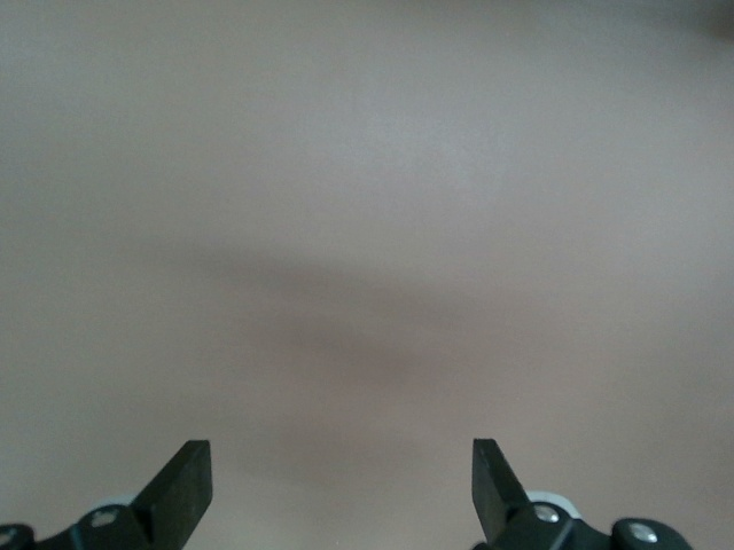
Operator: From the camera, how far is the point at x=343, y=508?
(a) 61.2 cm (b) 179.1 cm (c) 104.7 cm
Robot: (a)
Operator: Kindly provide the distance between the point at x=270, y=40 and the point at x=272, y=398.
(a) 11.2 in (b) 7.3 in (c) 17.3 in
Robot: (c)
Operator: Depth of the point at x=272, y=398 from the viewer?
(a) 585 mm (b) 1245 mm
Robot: (a)
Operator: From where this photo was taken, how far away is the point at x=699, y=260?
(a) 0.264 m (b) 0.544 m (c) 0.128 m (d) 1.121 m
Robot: (b)
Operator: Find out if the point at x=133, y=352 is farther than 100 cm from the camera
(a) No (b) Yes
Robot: (a)
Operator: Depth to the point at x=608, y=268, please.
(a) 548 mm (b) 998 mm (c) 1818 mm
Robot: (a)
